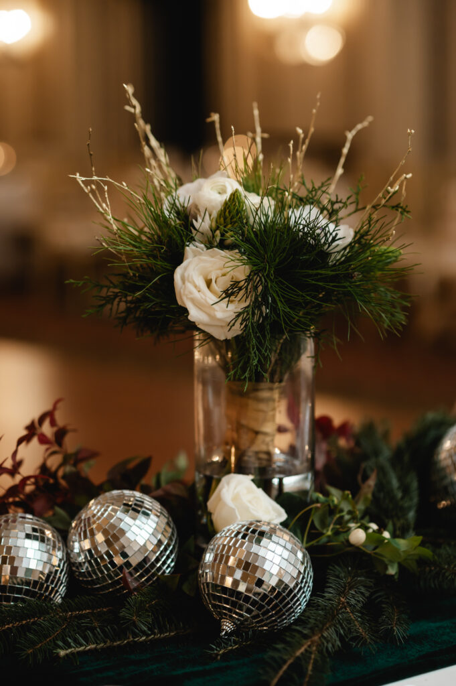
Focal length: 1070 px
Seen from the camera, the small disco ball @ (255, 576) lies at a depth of 29.7 inches.
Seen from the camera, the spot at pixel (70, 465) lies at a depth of 38.1 inches.
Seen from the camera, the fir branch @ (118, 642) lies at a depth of 29.8 inches.
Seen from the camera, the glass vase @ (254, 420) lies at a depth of 34.0 inches.
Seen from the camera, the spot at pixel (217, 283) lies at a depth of 31.4 inches.
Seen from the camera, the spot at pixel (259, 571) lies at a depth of 29.7 inches.
